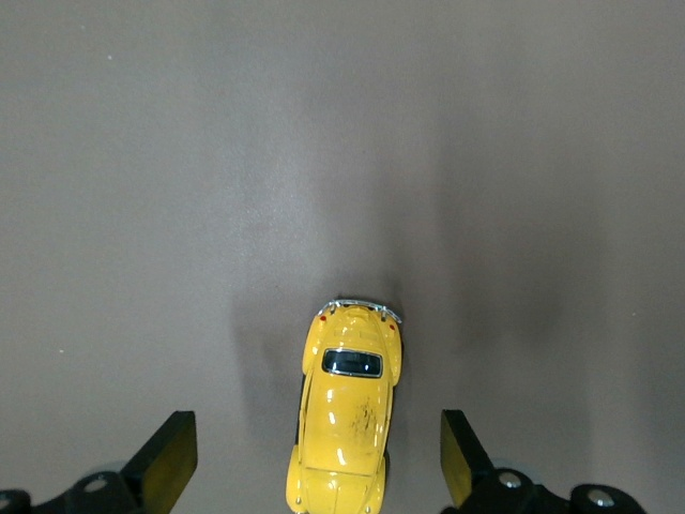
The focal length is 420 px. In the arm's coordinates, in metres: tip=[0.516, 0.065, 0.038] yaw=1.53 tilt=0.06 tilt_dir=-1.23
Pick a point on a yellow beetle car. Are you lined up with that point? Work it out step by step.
Yellow beetle car: pixel (353, 347)
Spot straight below the gripper: (321, 412)
Error right in the picture: about 0.013 m
Error up in the picture: about 0.024 m
Picture right, in the arm's axes = (cos(yaw), sin(yaw)) = (cos(1.53), sin(1.53)) = (0.041, 0.999)
Picture up, in the arm's axes = (-sin(yaw), cos(yaw)) = (-0.999, 0.041)
Move = error right * picture right + error up * picture up = 0.013 * (0.041, 0.999) + 0.024 * (-0.999, 0.041) = (-0.023, 0.014) m
Goal = tip + move = (0.516, 0.065) + (-0.023, 0.014) = (0.493, 0.079) m
Length of the move = sqrt((-0.023)^2 + 0.014^2) = 0.027 m
Lined up (within 0.02 m)? 0.027 >= 0.02, so no
